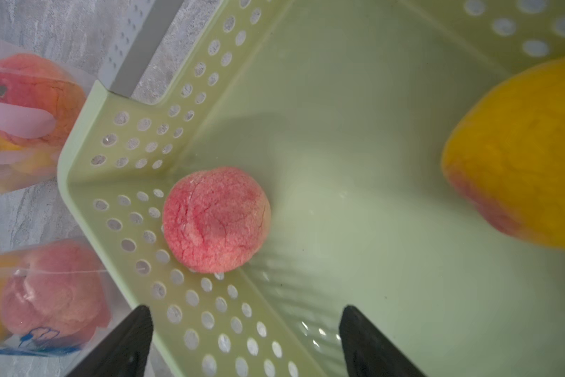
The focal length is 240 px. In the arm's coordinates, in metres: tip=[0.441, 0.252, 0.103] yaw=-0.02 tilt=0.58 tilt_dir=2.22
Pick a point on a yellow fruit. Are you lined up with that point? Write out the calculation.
Yellow fruit: pixel (528, 148)
Where the gripper would land: (293, 255)
Offset right in the picture ≈ 0.100 m
Offset up in the picture ≈ 0.064 m
Picture right, in the arm's axes = (cos(yaw), sin(yaw)) = (cos(-0.02), sin(-0.02)) = (1.000, -0.020)
Picture up, in the arm's axes = (-sin(yaw), cos(yaw)) = (0.020, 1.000)
Move = offset right × picture right + offset up × picture up = 0.100 × (1.000, -0.020) + 0.064 × (0.020, 1.000) = (0.101, 0.062) m
Goal = tip + move = (0.441, 0.252) + (0.101, 0.062) = (0.542, 0.314) m
Length of the move = √(0.101² + 0.062²) = 0.119 m
Lined up (within 0.02 m)? 0.119 ≥ 0.02, so no
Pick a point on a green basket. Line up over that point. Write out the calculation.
Green basket: pixel (129, 141)
Where the gripper would land: (293, 255)
Offset right in the picture ≈ -0.093 m
Offset up in the picture ≈ 0.075 m
Picture right, in the arm's axes = (cos(yaw), sin(yaw)) = (cos(-0.02), sin(-0.02)) = (1.000, -0.020)
Picture up, in the arm's axes = (-sin(yaw), cos(yaw)) = (0.020, 1.000)
Move = offset right × picture right + offset up × picture up = -0.093 × (1.000, -0.020) + 0.075 × (0.020, 1.000) = (-0.091, 0.077) m
Goal = tip + move = (0.441, 0.252) + (-0.091, 0.077) = (0.350, 0.329) m
Length of the move = √((-0.091)² + 0.077²) = 0.119 m
Lined up to begin with (within 0.02 m)? 0.119 ≥ 0.02, so no
